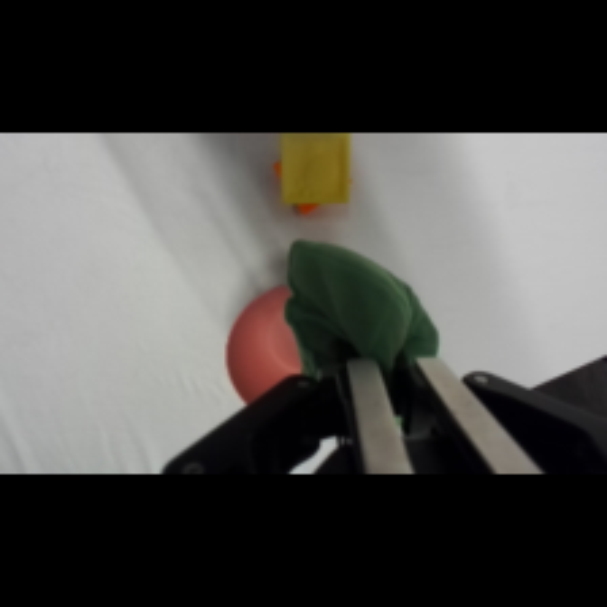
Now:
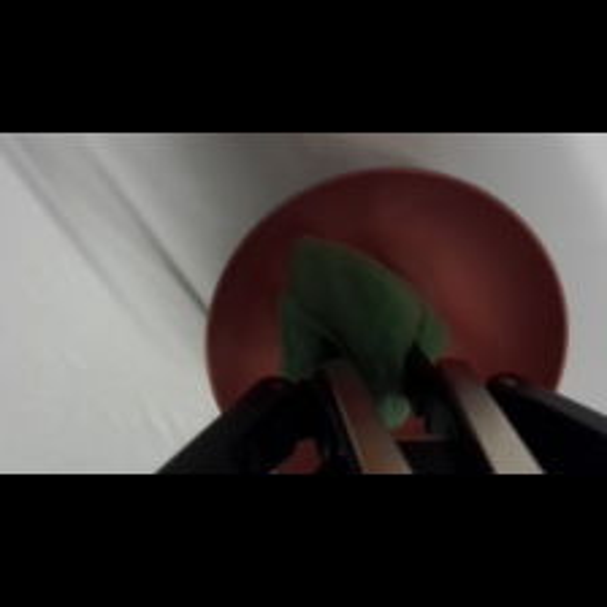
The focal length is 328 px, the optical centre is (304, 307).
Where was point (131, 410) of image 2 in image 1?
[171, 375]
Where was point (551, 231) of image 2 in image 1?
hidden
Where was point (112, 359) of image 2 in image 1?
[164, 347]
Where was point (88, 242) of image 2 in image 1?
[159, 285]
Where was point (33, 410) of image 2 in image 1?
[114, 371]
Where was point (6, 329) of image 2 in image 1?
[105, 326]
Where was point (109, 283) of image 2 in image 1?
[168, 307]
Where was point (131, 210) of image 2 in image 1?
[185, 271]
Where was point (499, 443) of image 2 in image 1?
on the gripper
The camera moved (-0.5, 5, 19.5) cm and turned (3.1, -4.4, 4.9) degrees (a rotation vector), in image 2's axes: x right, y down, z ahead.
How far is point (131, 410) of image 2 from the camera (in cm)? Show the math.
Same point in image 1: (171, 375)
Lens distortion: small
Corrected for the turn = (171, 375) rotated by (-3.1, 4.4, -4.9) degrees = (205, 402)
Shift in x = 205 - 131 = 74 px
Pixels from centre = 205 - 304 = -99 px
Depth = (focal length * move right - pixels from centre * move ahead) / shift = (328 * (-0.5) - (-99) * 19.5) / 74 = (-164 - (-1930.5)) / 74 = 1766.5 / 74 = 23.9 cm
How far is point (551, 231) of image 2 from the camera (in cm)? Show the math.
Same point in image 1: hidden, so can't triangulate
Depth by eye ≈ 19.8 cm
